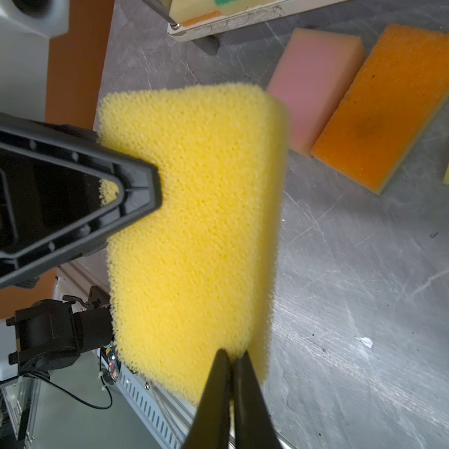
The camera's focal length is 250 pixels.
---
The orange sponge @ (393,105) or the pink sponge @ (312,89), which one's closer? the orange sponge
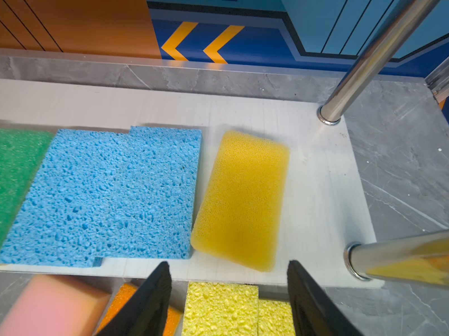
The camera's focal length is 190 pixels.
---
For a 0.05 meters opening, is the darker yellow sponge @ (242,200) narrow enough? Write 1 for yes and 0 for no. 0
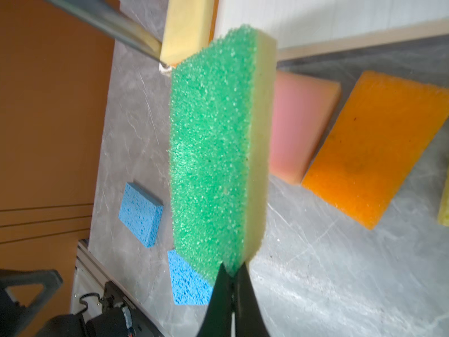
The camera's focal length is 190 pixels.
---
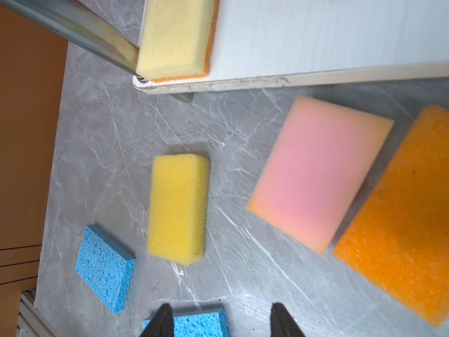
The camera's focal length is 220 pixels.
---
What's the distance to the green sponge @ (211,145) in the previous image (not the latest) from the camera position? 0.099 meters
